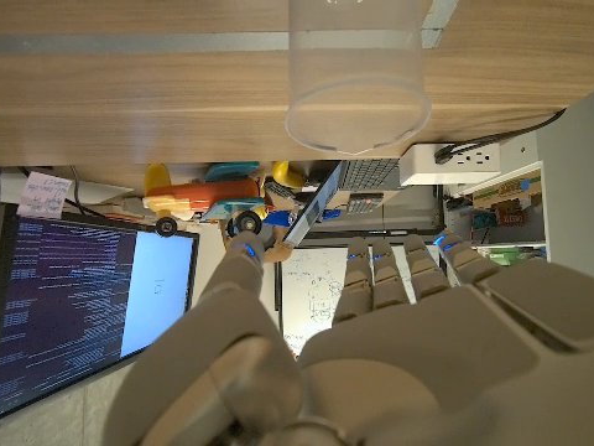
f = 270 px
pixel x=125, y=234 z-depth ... 0.785 m
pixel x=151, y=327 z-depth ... 0.909 m
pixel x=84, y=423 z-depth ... 1.453 m
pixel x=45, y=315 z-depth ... 0.601 m
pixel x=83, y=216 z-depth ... 0.669 m
